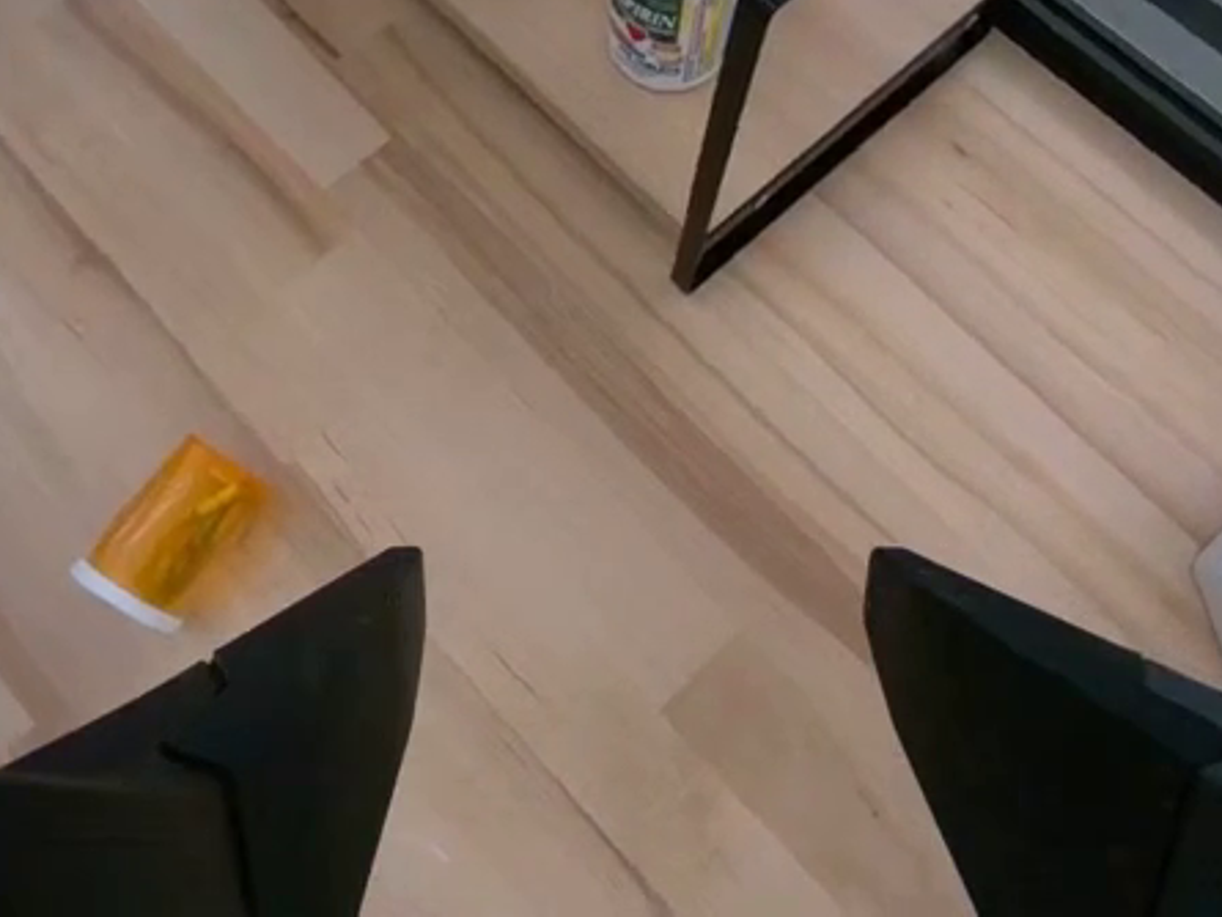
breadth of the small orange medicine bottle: 3.7 centimetres
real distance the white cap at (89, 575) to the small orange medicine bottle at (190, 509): 4.2 centimetres
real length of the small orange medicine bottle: 6.7 centimetres
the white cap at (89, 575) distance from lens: 32.4 centimetres
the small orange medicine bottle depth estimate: 34.3 centimetres
